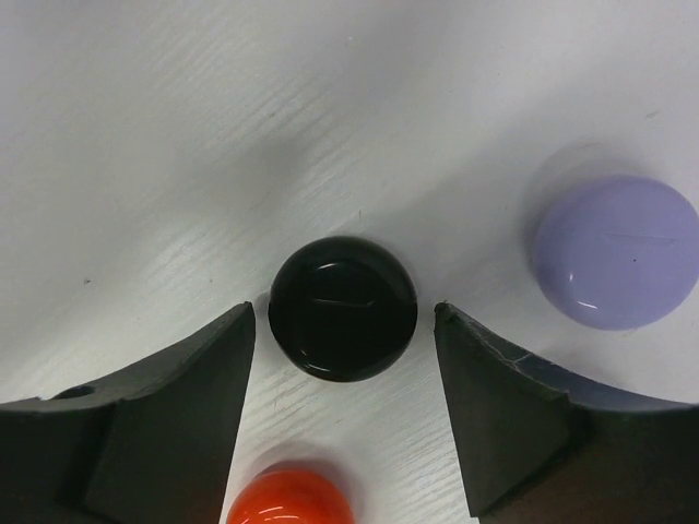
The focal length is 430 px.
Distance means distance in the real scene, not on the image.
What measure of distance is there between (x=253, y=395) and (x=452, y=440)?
0.077m

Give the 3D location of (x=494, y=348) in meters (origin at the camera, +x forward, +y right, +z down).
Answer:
(0.100, 0.034, 0.020)

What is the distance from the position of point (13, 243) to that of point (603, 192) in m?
0.202

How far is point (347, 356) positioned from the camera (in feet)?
0.448

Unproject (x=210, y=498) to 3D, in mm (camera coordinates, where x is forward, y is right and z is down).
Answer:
(102, -33, 57)

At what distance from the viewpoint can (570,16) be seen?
0.433 ft

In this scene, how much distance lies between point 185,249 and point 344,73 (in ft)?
0.268

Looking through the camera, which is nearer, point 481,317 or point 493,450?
point 493,450

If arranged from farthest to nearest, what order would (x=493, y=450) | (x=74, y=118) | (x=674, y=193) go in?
(x=74, y=118), (x=674, y=193), (x=493, y=450)

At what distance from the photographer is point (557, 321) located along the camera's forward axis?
15.0cm

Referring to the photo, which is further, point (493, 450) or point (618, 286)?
point (618, 286)

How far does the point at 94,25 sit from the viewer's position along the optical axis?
14.0 centimetres

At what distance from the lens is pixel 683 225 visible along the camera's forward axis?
0.124 m

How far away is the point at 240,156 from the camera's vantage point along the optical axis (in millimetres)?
145

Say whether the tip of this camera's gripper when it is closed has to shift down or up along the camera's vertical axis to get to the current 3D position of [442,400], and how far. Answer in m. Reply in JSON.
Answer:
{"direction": "down", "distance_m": 0.034}

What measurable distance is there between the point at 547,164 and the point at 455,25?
0.054 metres

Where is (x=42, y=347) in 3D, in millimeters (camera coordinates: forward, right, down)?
(162, -118, 32)

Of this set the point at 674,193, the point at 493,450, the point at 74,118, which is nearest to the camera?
the point at 493,450

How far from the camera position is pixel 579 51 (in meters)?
0.134

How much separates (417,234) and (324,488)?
0.098 metres

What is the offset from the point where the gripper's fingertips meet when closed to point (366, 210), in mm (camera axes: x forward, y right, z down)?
(-3, 8, -35)

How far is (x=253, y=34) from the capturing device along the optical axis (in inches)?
5.42

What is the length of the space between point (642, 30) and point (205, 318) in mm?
173

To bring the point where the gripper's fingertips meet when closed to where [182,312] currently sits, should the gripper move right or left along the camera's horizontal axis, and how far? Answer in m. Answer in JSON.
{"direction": "left", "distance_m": 0.059}

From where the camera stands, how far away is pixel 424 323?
15.2cm

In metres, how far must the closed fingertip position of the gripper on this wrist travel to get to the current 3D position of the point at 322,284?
0.021

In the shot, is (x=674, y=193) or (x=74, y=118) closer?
(x=674, y=193)
